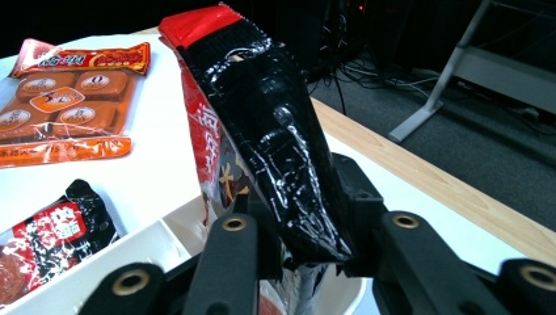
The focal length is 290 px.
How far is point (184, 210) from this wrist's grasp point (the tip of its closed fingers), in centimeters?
15.0

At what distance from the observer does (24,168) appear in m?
0.31

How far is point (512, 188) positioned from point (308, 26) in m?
1.24

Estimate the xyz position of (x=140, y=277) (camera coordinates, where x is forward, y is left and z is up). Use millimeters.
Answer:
(57, 27, -24)

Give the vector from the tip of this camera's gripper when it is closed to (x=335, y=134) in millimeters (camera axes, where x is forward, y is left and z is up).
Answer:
(281, -70, 38)

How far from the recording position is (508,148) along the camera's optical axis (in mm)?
1444

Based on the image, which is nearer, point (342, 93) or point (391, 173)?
point (391, 173)

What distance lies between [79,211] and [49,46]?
0.36m

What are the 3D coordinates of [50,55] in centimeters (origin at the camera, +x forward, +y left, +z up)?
(45.2, 36.3, 16.3)

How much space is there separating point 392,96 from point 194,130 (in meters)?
1.75

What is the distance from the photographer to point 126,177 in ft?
1.01

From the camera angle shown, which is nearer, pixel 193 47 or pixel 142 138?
pixel 193 47

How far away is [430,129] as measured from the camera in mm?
1512

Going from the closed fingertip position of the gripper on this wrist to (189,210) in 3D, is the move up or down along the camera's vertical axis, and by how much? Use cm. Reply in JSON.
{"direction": "down", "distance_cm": 3.7}

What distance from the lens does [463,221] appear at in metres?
0.30

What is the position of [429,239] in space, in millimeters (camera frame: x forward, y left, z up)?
(63, -34, -18)

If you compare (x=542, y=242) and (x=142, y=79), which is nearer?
(x=542, y=242)

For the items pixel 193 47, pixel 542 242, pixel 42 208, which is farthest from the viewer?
pixel 542 242

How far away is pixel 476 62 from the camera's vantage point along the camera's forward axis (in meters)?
1.34

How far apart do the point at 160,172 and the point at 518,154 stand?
1740 mm

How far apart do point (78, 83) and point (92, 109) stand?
74mm

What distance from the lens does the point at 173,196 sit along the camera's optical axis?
0.969 ft

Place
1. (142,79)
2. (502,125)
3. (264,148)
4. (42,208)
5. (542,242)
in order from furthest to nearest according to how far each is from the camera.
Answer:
1. (502,125)
2. (142,79)
3. (542,242)
4. (42,208)
5. (264,148)

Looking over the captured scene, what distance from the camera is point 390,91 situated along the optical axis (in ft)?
5.77

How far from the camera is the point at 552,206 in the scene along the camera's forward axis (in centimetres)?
120.4

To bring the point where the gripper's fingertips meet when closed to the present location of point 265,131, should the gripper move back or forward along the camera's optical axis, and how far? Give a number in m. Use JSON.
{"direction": "back", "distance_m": 0.036}

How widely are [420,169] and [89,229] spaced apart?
1.216ft
